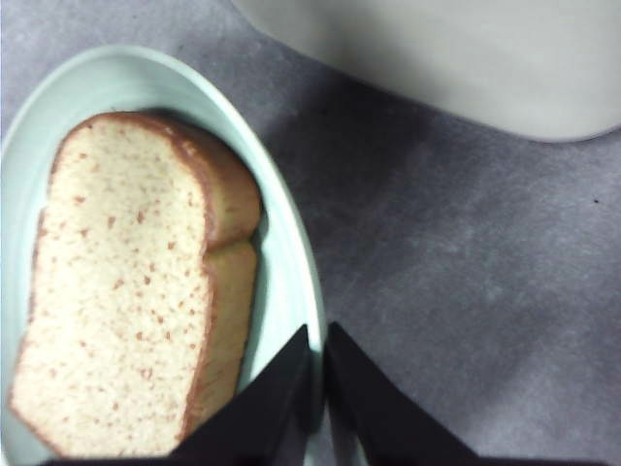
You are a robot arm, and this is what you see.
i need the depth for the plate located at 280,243 13.6 centimetres
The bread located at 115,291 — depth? 15.2 centimetres
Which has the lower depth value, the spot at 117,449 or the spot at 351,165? The spot at 117,449
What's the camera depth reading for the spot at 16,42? 44.7 centimetres
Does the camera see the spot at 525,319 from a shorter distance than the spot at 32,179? Nope
